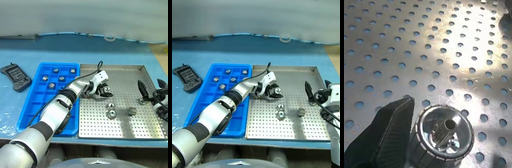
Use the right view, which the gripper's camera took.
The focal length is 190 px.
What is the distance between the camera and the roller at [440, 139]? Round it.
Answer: 11 cm, roughly.
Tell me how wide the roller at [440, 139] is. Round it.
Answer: About 4 cm, judging by the image.
